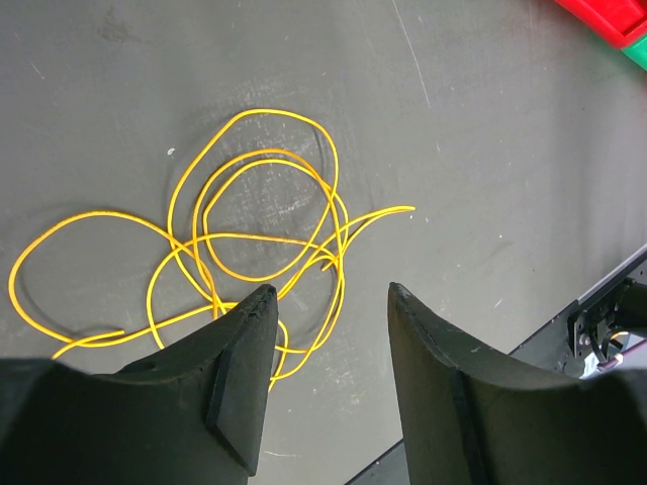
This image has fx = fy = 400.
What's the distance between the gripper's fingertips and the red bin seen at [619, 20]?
33.5 cm
